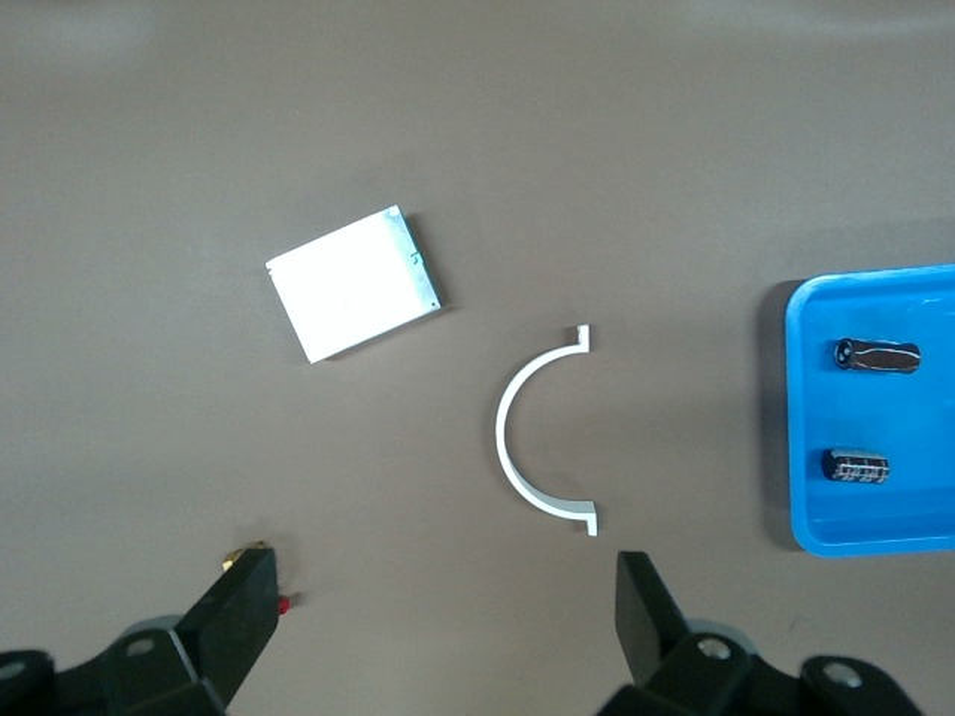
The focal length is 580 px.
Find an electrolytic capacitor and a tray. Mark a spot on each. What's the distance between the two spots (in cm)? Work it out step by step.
Electrolytic capacitor: pixel (857, 354), depth ≈ 52.3 cm
Tray: pixel (897, 416), depth ≈ 55.1 cm
Gap across the image ≈ 8.3 cm
Depth gap = 55.1 - 52.3 = 2.8 cm
Straight-line distance = √(gap across the image² + depth gap²) = √(8.3² + 2.8²) = 8.8 cm
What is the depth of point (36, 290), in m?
0.561
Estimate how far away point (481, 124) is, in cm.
53.6
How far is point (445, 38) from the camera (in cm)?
52.9
